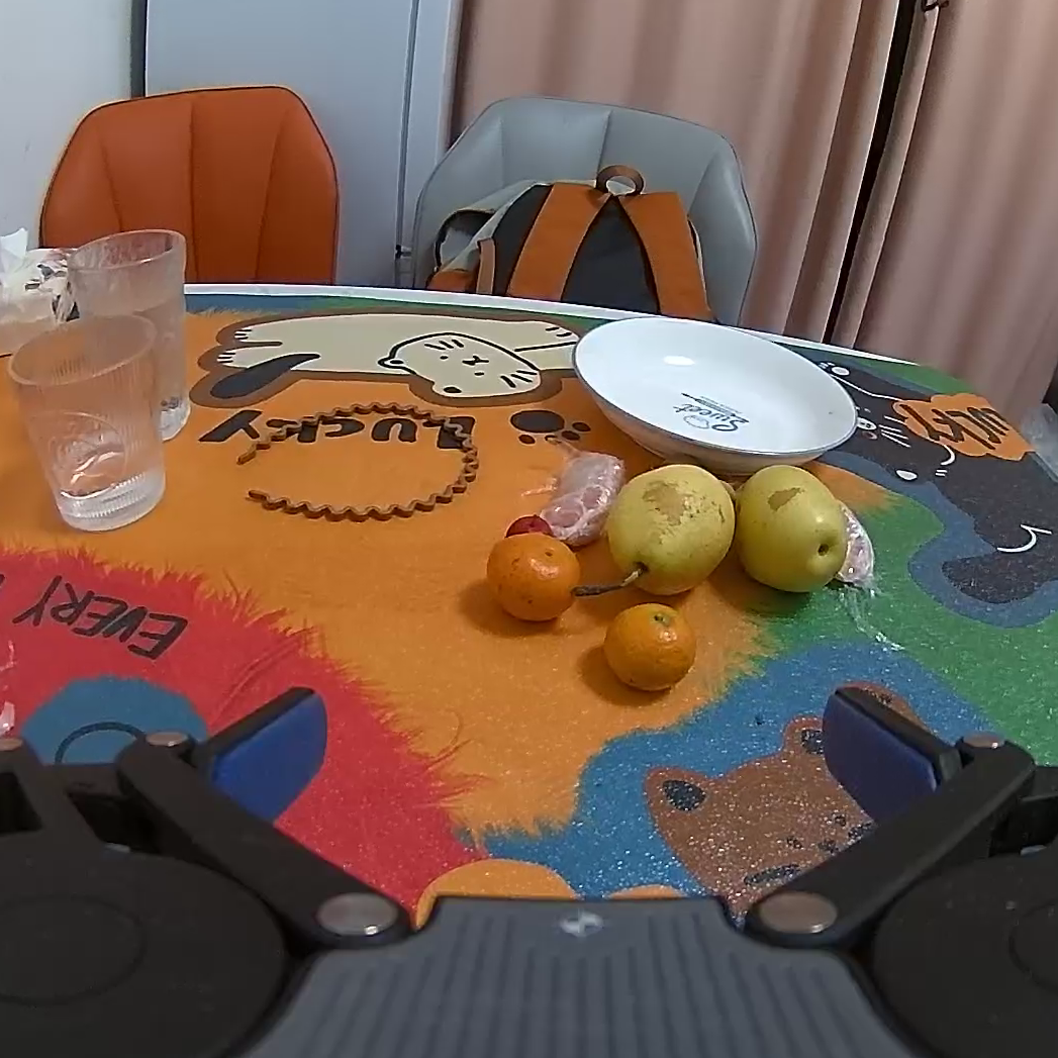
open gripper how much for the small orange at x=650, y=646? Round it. 4 cm, roughly.
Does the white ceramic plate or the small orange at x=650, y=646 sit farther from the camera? The white ceramic plate is farther.
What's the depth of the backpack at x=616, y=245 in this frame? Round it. 93 cm.
